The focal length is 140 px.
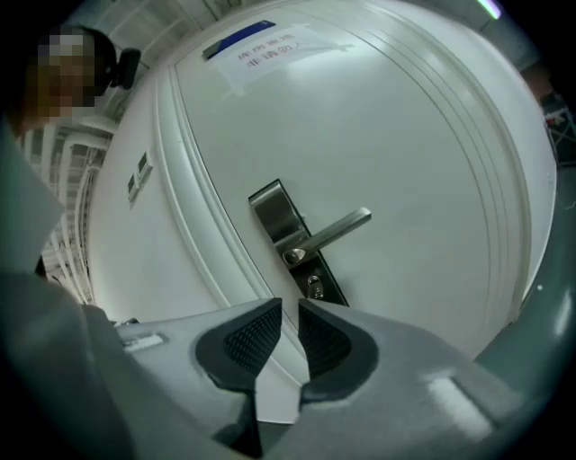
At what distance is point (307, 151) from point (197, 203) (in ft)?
0.81

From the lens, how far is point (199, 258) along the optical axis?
10.81 inches

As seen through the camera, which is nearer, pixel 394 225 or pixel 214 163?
pixel 394 225

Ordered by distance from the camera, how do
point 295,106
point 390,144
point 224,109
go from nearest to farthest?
point 390,144, point 295,106, point 224,109

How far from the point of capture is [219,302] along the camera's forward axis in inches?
11.05

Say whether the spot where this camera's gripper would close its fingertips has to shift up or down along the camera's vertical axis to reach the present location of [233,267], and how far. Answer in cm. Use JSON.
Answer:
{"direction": "down", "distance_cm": 2.4}

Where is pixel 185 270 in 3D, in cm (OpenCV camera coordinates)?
(-26.7, 10.6, 29.3)

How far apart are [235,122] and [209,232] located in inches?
9.49

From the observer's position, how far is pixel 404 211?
19.9 cm

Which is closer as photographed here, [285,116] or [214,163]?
[285,116]

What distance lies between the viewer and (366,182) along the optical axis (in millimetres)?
207

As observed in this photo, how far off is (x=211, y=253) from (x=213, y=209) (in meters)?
0.09

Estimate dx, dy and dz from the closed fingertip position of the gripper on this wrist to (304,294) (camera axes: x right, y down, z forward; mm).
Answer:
(35, 69, 136)

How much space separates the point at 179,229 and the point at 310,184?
1.033 ft

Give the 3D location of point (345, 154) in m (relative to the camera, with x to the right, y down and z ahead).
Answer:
(0.095, -0.128, 0.208)

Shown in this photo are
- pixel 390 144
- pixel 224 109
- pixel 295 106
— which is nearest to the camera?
pixel 390 144

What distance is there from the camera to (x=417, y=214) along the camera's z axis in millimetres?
194

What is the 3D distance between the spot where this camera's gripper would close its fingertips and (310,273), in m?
0.14

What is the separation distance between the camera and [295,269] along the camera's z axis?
238 mm

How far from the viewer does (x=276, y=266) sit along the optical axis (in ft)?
0.83

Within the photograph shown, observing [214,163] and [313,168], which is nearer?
[313,168]

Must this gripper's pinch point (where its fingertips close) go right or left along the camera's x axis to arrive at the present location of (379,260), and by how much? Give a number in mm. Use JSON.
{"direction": "right", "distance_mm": 168}

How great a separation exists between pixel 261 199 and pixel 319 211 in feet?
0.34

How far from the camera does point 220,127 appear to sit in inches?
9.51

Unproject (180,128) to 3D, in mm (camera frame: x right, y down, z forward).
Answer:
(-292, -272, 254)

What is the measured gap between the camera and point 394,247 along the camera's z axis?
20.9 centimetres

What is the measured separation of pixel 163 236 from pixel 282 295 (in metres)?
0.35
